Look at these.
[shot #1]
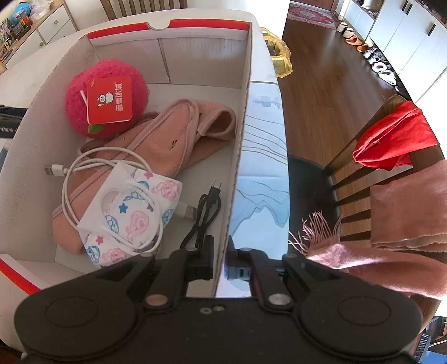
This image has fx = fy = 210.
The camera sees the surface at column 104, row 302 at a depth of 50mm.
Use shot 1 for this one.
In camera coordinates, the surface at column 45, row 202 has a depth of 190mm.
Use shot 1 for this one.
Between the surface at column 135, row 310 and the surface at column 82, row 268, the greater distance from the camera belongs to the surface at column 82, row 268.
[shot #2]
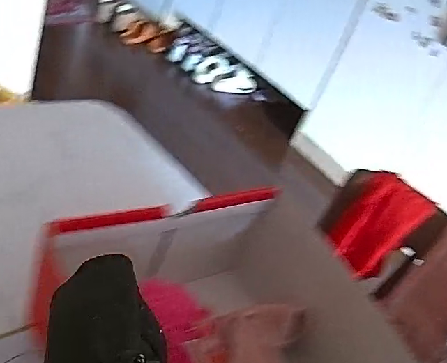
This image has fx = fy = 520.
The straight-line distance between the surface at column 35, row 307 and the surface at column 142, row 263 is 91mm.
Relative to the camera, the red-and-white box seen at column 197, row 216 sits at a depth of 393mm.
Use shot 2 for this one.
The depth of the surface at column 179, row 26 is 2685mm.
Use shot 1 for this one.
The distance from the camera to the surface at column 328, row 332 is 40mm.
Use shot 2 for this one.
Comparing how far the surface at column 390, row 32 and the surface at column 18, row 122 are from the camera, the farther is the surface at column 390, row 32.
